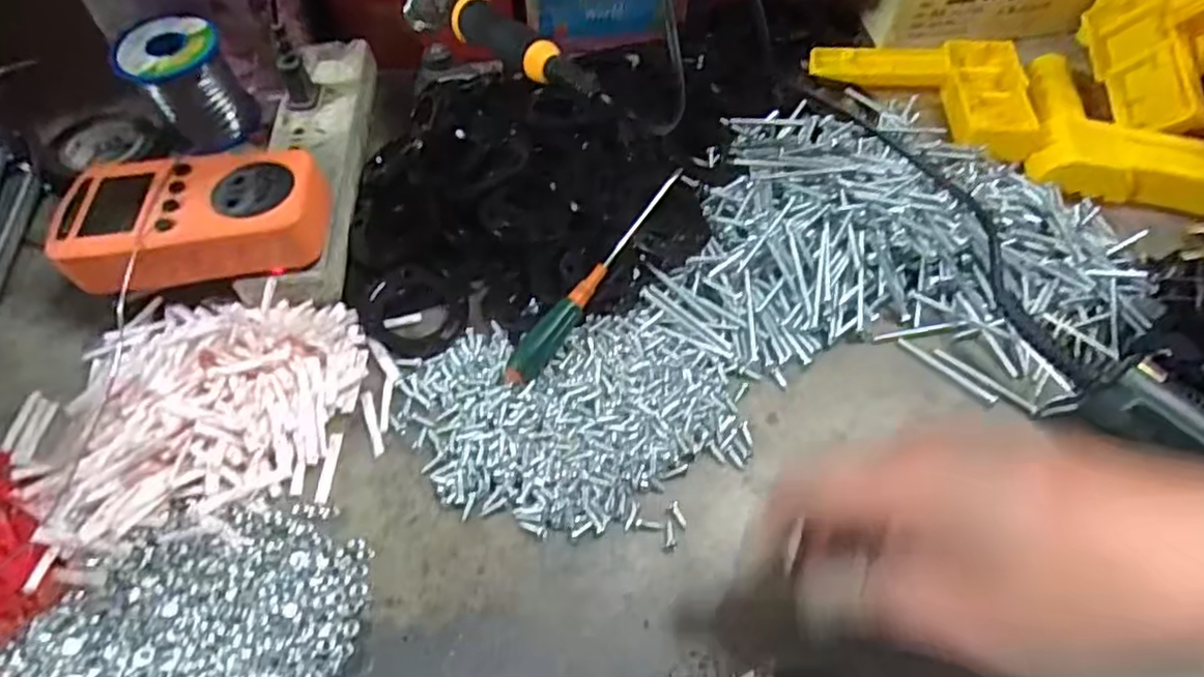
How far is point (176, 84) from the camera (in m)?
0.424
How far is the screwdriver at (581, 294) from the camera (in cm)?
36.1
